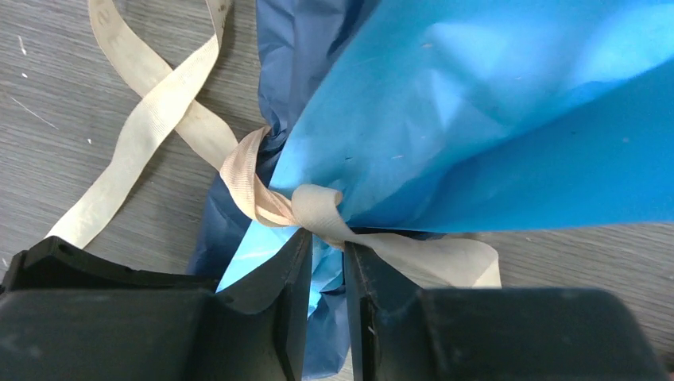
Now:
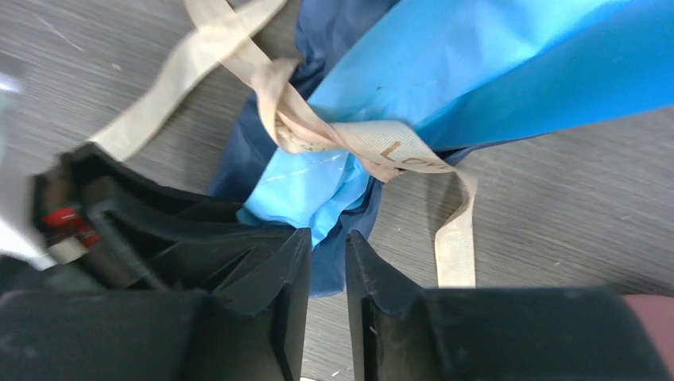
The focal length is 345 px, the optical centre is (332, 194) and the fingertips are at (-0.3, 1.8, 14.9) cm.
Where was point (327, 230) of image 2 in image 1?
[317, 302]
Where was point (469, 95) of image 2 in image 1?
[447, 170]
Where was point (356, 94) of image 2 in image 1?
[323, 165]
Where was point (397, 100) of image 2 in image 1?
[367, 173]
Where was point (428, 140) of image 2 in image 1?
[407, 216]
